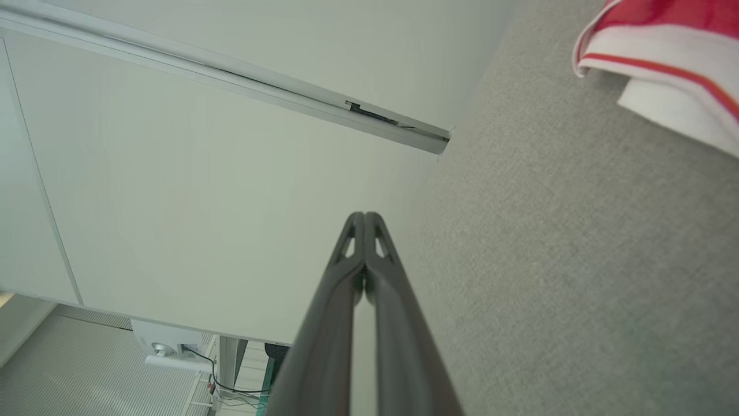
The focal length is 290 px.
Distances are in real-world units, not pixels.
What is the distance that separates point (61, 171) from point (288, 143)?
25.27 inches

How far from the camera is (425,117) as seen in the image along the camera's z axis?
674 millimetres

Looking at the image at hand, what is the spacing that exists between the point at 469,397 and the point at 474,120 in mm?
281

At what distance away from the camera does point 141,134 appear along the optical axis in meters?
0.69

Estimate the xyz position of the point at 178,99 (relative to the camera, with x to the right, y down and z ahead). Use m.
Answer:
(-0.435, -0.243, 0.647)

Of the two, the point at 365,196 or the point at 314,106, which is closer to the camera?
the point at 314,106

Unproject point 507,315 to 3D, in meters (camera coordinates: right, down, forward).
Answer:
(0.100, 0.079, 0.201)

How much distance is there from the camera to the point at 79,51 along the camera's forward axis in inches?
22.88

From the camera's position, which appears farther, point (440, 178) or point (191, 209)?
point (191, 209)

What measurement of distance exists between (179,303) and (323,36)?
1.06 m

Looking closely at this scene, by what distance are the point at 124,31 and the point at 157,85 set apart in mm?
114

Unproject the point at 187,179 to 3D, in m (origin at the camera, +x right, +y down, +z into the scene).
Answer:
(-0.485, -0.069, 0.763)

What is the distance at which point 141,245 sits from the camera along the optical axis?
89.2 cm

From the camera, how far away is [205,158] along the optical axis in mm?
731

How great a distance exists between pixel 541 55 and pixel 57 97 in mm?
972

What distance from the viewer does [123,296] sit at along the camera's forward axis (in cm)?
102.5

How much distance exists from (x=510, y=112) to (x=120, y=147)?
2.903ft

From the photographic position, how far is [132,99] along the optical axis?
2.111 ft

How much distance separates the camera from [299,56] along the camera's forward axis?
60.2 cm

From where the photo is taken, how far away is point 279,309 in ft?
3.55

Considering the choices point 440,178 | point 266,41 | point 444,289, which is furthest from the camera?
point 266,41

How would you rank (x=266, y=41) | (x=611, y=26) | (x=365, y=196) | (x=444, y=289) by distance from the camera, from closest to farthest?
(x=611, y=26) → (x=444, y=289) → (x=266, y=41) → (x=365, y=196)

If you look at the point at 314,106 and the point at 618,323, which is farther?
the point at 314,106
